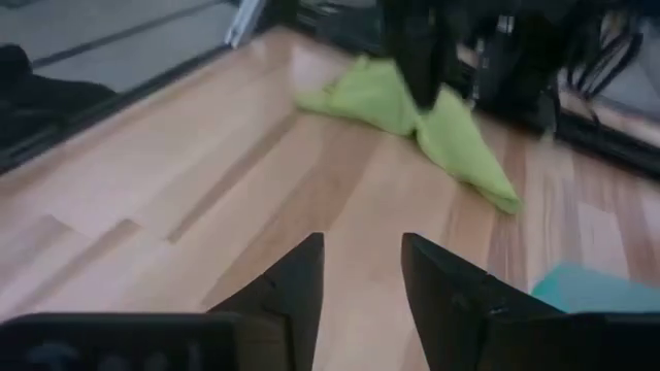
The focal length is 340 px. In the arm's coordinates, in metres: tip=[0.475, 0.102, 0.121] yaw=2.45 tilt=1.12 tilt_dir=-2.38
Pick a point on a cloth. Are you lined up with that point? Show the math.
Cloth: at (367, 97)
Going straight down, the gripper lands at: (299, 362)
Offset right in the picture ≈ 0.057 m
Offset up in the picture ≈ 0.274 m
Picture right, in the arm's axes = (cos(yaw), sin(yaw)) = (cos(2.45), sin(2.45)) = (-0.770, 0.638)
Picture up, in the arm's axes = (-sin(yaw), cos(yaw)) = (-0.638, -0.770)
Move = offset right · picture right + offset up · picture up = 0.057 · (-0.770, 0.638) + 0.274 · (-0.638, -0.770) = (-0.219, -0.175) m
New position = tip + move = (0.475, 0.102) + (-0.219, -0.175) = (0.256, -0.073) m
Length of the move = √((-0.219)² + (-0.175)²) = 0.280 m
Lined up (within 0.02 m)? 0.280 ≥ 0.02, so no
